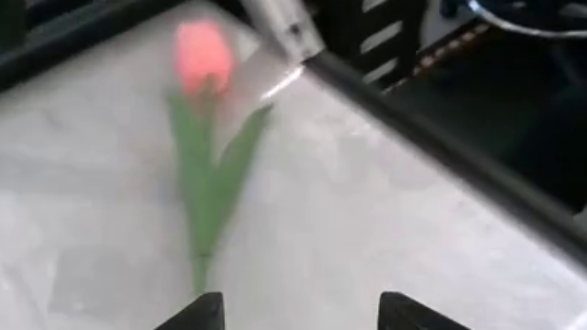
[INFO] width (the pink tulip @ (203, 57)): 3 cm
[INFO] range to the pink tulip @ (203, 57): 25 cm
